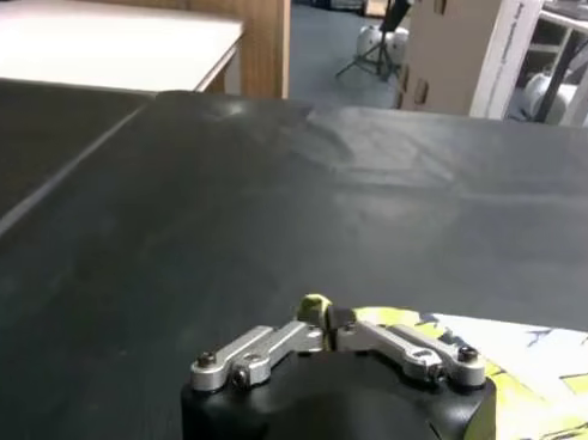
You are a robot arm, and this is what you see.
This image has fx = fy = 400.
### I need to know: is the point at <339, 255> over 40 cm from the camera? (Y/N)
N

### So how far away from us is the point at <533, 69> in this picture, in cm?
Looks like 340.6 cm.

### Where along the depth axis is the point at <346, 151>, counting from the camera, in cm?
I'd say 41.5 cm.

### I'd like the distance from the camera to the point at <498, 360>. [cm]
The point at <498, 360> sits about 23.7 cm away.

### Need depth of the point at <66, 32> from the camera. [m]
The depth is 0.771 m.

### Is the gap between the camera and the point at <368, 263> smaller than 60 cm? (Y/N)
Y

